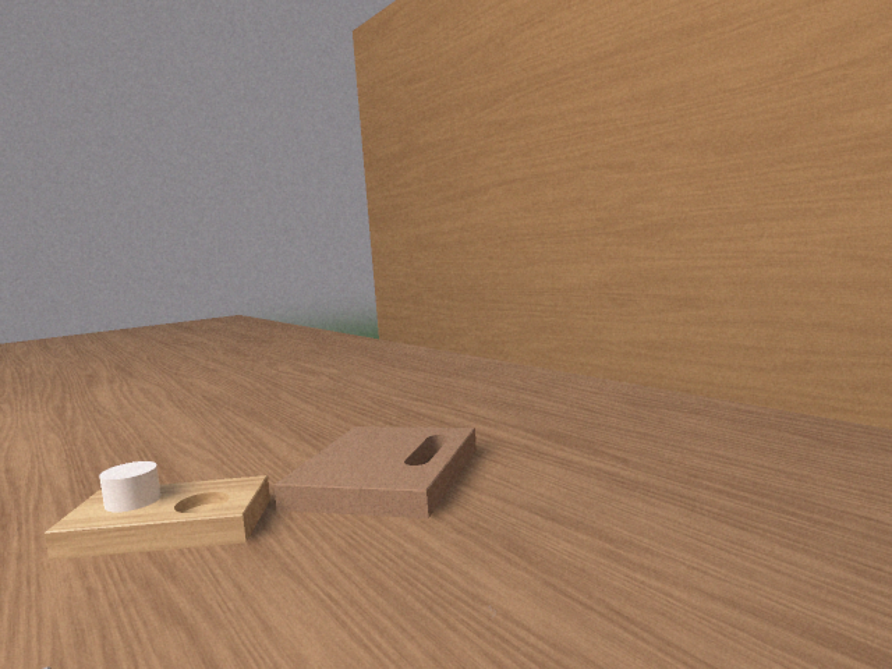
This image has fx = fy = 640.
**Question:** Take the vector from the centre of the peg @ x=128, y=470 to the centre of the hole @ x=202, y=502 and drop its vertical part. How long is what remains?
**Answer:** 3.1 centimeters

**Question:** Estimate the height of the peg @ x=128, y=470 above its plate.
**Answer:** 1.3 centimeters

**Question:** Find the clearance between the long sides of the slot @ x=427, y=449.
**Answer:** 1.2 centimeters

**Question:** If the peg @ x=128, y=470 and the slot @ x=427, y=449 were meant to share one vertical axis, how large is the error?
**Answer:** 12.6 centimeters

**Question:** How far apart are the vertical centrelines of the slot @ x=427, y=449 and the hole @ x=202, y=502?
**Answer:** 10.0 centimeters

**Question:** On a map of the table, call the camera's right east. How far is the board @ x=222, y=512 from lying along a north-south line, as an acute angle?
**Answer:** 88°

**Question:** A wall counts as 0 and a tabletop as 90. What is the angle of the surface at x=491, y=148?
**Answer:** 0°

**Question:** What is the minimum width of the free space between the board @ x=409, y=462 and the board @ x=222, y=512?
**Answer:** 0.6 centimeters

